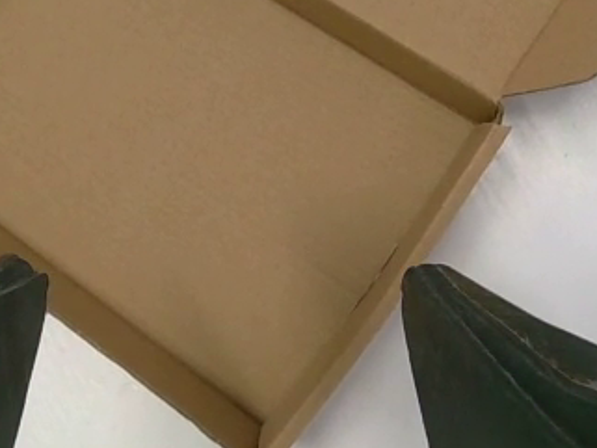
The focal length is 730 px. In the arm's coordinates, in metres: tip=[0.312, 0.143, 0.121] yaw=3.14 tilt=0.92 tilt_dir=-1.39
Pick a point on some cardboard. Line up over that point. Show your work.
Cardboard: pixel (205, 38)
Where the gripper would land: (297, 248)
Error right in the picture ~ -0.033 m
Error up in the picture ~ 0.075 m
Picture right, in the arm's axes = (cos(yaw), sin(yaw)) = (cos(3.14), sin(3.14)) = (-1.000, 0.002)
Picture up, in the arm's axes = (-sin(yaw), cos(yaw)) = (-0.002, -1.000)
Move = error right * picture right + error up * picture up = -0.033 * (-1.000, 0.002) + 0.075 * (-0.002, -1.000) = (0.033, -0.075) m
Target = tip + move = (0.312, 0.143) + (0.033, -0.075) = (0.345, 0.068) m
Length of the move = sqrt(0.033**2 + (-0.075)**2) = 0.082 m
Lined up already (within 0.02 m)? 0.082 >= 0.02, so no
